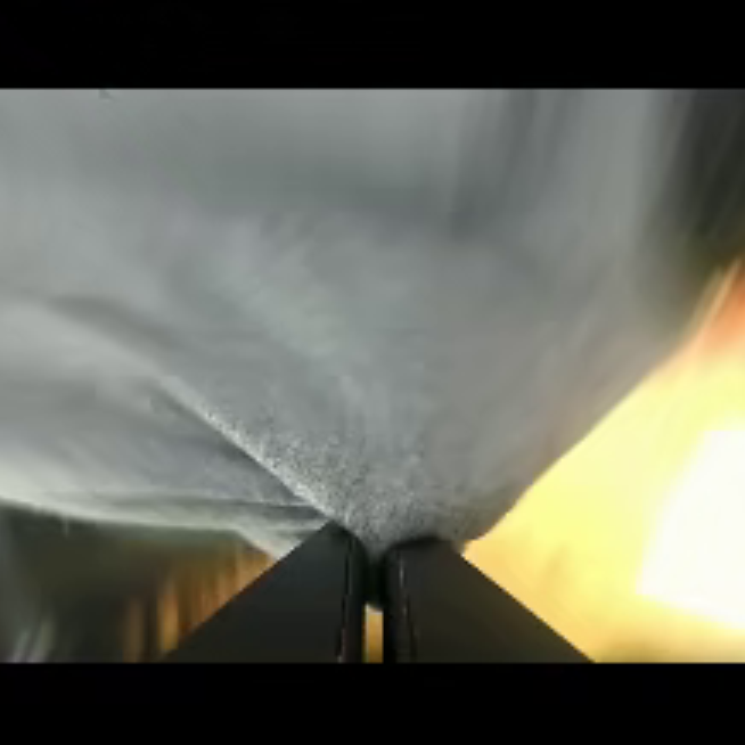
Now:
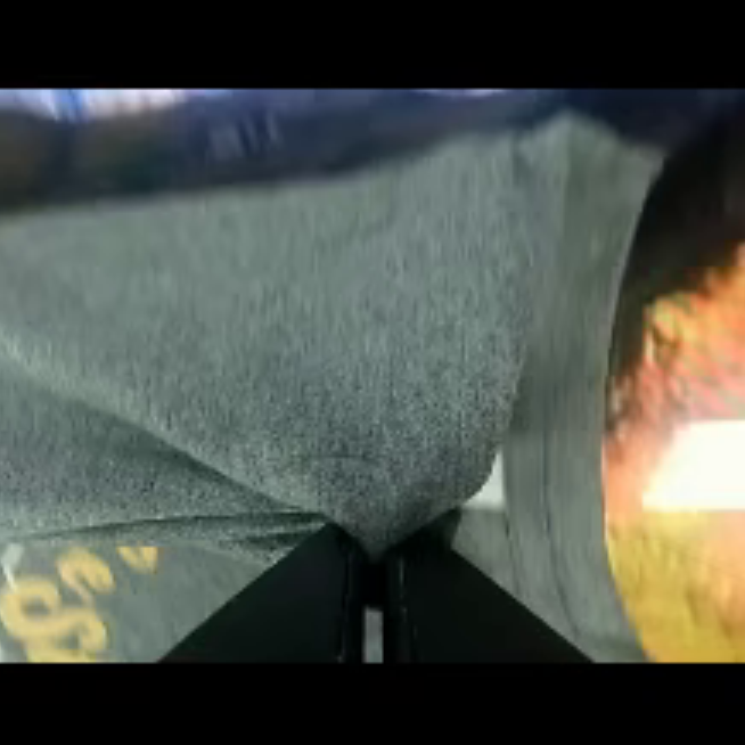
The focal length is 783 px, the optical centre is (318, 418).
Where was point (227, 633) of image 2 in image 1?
on the gripper
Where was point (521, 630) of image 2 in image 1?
on the gripper
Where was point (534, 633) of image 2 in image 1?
on the gripper
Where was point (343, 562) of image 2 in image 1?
on the gripper
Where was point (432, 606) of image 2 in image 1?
on the gripper
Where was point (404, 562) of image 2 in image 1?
on the gripper
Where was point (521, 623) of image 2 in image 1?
on the gripper
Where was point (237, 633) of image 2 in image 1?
on the gripper
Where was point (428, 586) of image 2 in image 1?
on the gripper
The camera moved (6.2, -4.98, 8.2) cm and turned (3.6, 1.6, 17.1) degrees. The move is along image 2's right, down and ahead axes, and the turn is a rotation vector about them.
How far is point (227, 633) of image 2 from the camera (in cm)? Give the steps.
Same point in image 1: it moves with the camera, so can't triangulate
Depth ≈ 10.8 cm
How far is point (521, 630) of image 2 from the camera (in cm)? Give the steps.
Same point in image 1: it moves with the camera, so can't triangulate
Depth ≈ 11.0 cm
